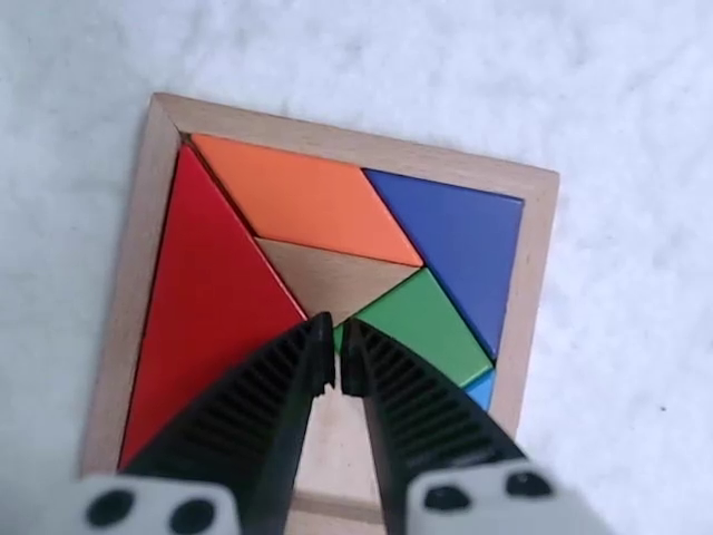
1. checking depth order, the spot at (72, 222) or the spot at (101, 485) nearer the camera?
The spot at (101, 485)
2. For this image, is the camera closer to the spot at (650, 210) or not, when compared with the spot at (486, 433)? Answer yes or no.
No
3. how far away is the spot at (486, 433) from the spot at (480, 36)
11.9 centimetres
